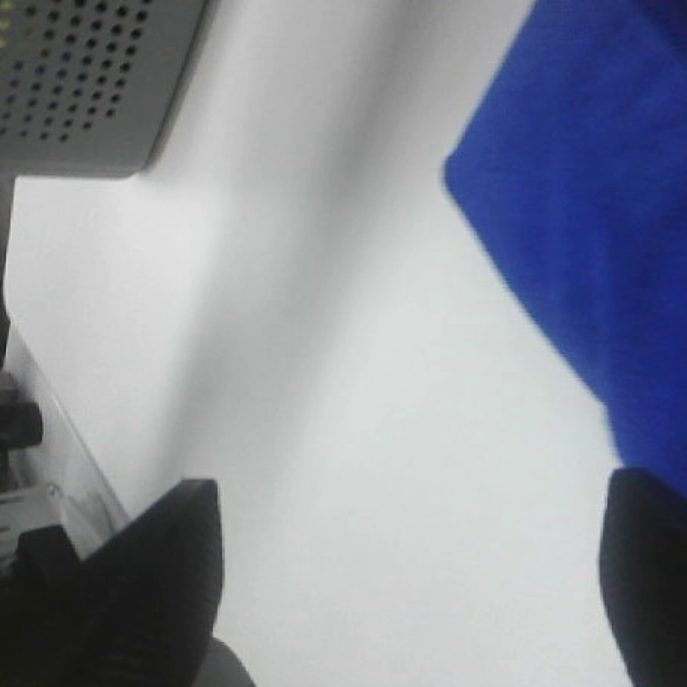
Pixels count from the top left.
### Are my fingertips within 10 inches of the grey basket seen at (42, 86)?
No

